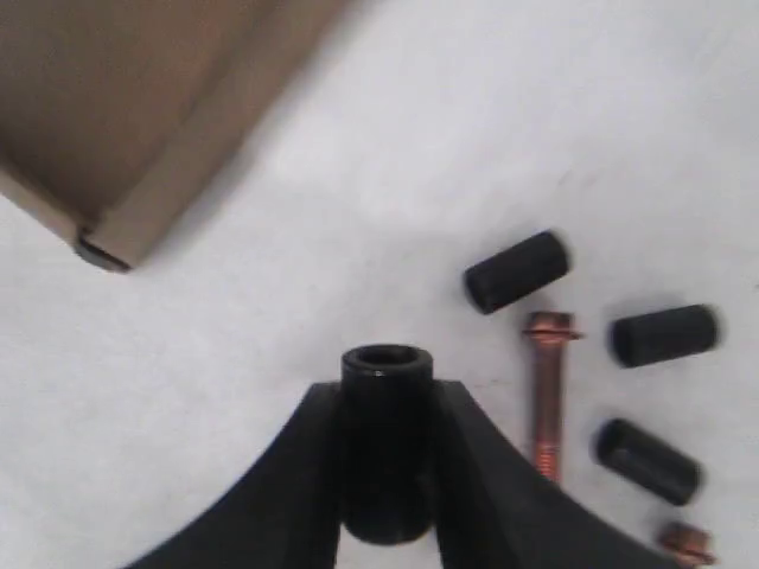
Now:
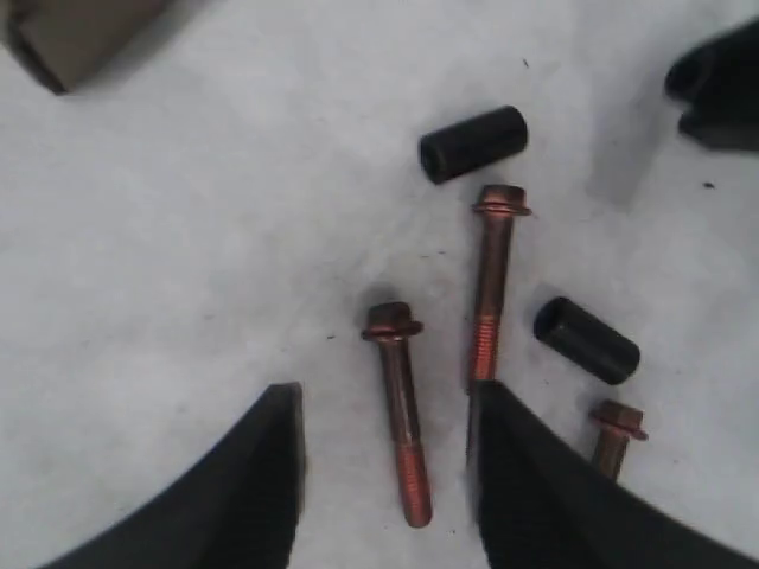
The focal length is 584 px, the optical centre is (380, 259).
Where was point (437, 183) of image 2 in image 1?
[484, 313]
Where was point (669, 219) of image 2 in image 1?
[725, 325]
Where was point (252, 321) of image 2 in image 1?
hidden
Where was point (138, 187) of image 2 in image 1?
[201, 346]
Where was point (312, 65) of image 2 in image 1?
[356, 211]
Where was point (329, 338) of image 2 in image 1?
hidden
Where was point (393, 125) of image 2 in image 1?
[436, 258]
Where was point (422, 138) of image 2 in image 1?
[465, 271]
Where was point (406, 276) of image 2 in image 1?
hidden
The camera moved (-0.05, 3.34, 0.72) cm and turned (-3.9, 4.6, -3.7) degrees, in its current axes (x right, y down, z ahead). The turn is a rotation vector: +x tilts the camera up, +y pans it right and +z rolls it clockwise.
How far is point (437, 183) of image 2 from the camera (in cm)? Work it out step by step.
Same point in image 1: (484, 313)
Lens distortion: small
With the camera's turn undone = (484, 313) rotated by (3.9, -4.6, 3.7) degrees = (434, 278)
Parallax in y = 278 − 183 = 95 px
Pixels from centre = 278 − 259 = 19 px
Depth = (focal length × move down − pixels from centre × move ahead) ÷ parallax = (584 × 3.34 − 19 × 0.72) ÷ 95 = (1950.56 − 13.68) ÷ 95 = 1936.88 ÷ 95 = 20.4 cm
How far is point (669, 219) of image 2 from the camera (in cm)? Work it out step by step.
Same point in image 1: (725, 325)
Lens distortion: small
With the camera's turn undone = (725, 325) rotated by (3.9, -4.6, 3.7) degrees = (659, 303)
Parallax in y = 303 − 219 = 84 px
Pixels from centre = 303 − 259 = 44 px
Depth = (focal length × move down − pixels from centre × move ahead) ÷ parallax = (584 × 3.34 − 44 × 0.72) ÷ 84 = (1950.56 − 31.68) ÷ 84 = 1918.88 ÷ 84 = 22.8 cm
